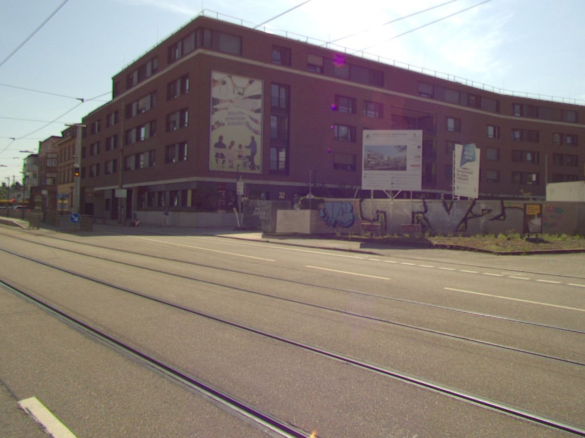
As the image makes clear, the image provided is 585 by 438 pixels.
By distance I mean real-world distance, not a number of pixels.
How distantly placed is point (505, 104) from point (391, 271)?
5823 centimetres

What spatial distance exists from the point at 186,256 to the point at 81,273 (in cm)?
456

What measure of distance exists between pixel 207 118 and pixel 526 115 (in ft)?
151

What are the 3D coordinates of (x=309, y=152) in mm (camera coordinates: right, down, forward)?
(1660, -6355, 45085)

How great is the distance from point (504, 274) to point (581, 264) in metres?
4.01

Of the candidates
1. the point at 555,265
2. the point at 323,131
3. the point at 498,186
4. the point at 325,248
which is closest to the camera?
the point at 555,265

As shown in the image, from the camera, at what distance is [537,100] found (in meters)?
63.1

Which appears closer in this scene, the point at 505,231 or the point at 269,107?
the point at 505,231

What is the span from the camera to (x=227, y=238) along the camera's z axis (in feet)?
87.2

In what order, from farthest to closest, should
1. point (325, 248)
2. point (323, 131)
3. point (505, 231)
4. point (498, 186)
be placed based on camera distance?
point (498, 186) > point (323, 131) > point (505, 231) > point (325, 248)

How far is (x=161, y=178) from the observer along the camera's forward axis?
45.4 m

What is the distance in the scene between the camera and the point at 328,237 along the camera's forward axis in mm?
23930

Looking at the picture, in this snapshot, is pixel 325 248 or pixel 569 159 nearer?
pixel 325 248

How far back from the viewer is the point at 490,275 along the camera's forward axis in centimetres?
1175

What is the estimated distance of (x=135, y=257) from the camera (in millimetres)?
15120

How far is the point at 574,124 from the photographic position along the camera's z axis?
65428 millimetres

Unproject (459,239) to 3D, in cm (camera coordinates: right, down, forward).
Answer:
(759, 92, 2088)

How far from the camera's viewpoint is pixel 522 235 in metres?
22.8

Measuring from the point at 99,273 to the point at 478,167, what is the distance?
1310 inches

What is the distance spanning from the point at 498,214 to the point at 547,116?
50.4 m

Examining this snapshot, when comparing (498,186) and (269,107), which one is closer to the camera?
(269,107)

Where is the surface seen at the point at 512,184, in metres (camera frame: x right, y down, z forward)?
(30.23, -4.55, 62.32)

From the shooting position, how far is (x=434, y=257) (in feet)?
54.6
